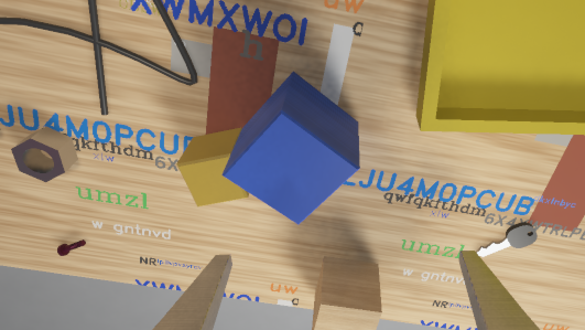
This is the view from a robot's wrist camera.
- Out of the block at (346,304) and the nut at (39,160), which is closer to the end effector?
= block
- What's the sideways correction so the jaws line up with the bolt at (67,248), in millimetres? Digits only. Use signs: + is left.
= 184
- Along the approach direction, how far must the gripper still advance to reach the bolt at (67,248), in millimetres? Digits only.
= 119
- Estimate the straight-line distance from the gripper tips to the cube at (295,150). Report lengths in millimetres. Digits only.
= 79
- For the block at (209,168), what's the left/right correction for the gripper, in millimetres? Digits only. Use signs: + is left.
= 72
